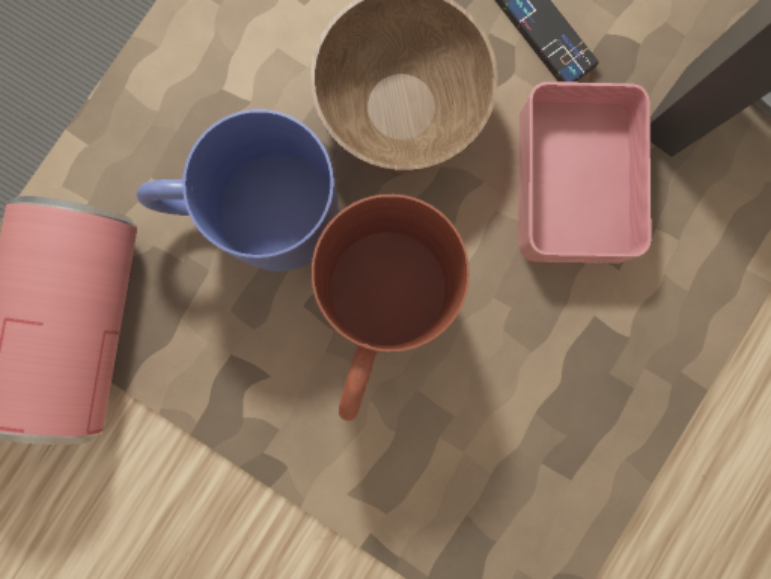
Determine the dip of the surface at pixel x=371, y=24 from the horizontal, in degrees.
Approximately 63°

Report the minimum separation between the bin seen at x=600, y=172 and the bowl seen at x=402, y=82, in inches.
Approximately 0.9 inches

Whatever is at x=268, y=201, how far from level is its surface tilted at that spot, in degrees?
Approximately 0°

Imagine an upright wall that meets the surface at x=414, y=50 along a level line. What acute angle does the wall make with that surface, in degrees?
Approximately 45°

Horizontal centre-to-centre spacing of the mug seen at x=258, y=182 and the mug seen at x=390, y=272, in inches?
Approximately 3.1 inches

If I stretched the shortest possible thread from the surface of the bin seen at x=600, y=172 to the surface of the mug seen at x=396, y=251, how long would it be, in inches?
Approximately 1.8 inches

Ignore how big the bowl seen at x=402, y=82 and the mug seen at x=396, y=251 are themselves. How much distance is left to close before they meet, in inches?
Approximately 0.9 inches

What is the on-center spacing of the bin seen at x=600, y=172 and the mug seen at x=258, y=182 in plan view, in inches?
Approximately 7.0 inches

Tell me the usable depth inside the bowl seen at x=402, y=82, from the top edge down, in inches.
Approximately 1.8 inches

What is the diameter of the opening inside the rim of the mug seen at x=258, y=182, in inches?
Approximately 2.8 inches

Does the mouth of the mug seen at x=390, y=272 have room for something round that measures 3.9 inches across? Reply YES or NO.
NO

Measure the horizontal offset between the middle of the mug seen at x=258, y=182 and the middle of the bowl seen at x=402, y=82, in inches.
Approximately 3.8 inches

